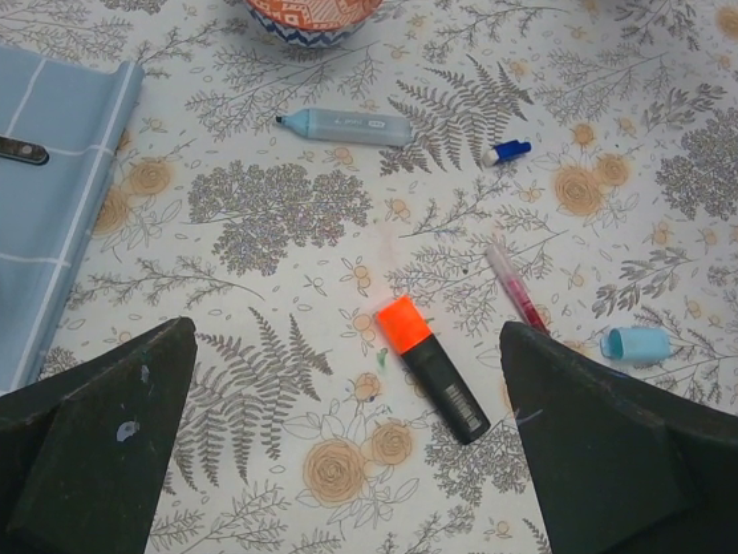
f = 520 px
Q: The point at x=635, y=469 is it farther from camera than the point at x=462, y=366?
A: Nope
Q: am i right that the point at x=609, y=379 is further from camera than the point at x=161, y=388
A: Nope
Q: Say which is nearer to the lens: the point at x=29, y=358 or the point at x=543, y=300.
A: The point at x=29, y=358 is closest.
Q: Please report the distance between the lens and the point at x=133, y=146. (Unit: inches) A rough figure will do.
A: It's 14 in away.
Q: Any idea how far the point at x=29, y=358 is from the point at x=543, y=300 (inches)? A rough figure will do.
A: roughly 14 in
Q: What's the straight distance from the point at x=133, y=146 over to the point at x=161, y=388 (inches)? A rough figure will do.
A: Roughly 12 in in a straight line.
